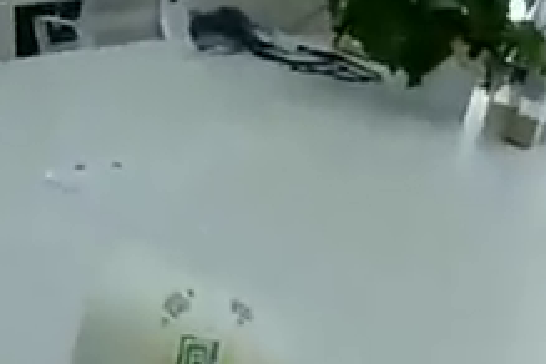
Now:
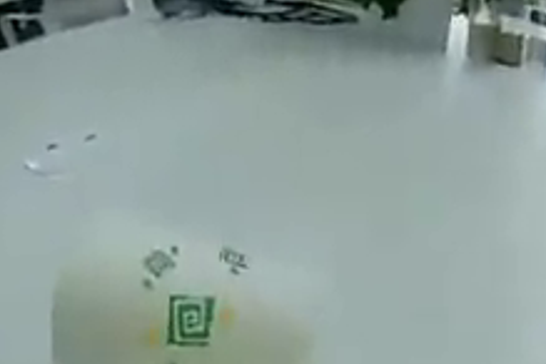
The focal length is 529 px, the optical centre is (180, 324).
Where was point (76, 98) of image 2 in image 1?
[104, 118]
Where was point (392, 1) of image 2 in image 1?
[419, 70]
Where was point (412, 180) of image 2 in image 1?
[410, 251]
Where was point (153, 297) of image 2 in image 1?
[167, 334]
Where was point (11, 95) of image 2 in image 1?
[42, 104]
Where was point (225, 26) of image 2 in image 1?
[257, 68]
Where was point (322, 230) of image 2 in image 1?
[320, 287]
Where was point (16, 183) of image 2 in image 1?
[40, 194]
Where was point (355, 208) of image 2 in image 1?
[353, 270]
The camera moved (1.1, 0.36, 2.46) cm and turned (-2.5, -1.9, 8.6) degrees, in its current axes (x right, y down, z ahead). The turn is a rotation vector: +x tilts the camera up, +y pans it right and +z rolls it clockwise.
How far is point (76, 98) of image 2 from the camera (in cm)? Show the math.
Match in image 1: (104, 118)
Lens distortion: too large to triangulate
Depth ≈ 55.3 cm
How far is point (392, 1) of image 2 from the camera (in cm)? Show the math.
Match in image 1: (419, 70)
Lens distortion: too large to triangulate
Depth ≈ 61.9 cm
